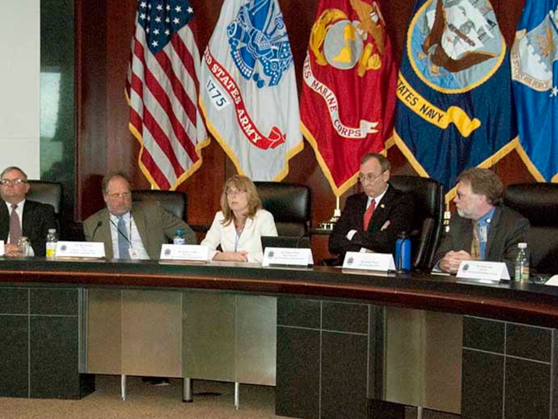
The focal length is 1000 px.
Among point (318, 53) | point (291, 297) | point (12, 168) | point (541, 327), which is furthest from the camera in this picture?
point (318, 53)

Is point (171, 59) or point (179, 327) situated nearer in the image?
point (179, 327)

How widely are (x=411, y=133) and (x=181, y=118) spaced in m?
1.69

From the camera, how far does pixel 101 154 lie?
7.48 metres

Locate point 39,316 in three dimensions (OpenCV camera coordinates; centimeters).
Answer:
(-118, 53, 489)

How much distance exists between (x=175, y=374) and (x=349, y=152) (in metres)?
2.29

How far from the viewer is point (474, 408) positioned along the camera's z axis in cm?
400

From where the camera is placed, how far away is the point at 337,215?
6.84 metres

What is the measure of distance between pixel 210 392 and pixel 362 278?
1.23 meters

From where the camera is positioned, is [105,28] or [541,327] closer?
[541,327]

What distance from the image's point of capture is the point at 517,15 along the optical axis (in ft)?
21.0

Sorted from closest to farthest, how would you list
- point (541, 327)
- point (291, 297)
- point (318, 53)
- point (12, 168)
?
point (541, 327) < point (291, 297) < point (12, 168) < point (318, 53)

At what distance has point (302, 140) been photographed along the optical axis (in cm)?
676

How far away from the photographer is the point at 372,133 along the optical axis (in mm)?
6495

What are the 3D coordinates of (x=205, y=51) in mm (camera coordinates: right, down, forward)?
(-514, -1105, 6974)

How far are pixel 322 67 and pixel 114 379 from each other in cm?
252

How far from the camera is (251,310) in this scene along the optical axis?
4.74m

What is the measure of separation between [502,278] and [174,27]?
3.74 meters

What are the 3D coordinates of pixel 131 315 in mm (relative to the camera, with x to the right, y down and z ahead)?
(-725, 520, 4897)

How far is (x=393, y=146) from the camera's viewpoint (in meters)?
6.73

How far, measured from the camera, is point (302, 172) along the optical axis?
713 cm

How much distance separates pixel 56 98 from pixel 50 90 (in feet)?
0.24

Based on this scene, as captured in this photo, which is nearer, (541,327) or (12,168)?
(541,327)
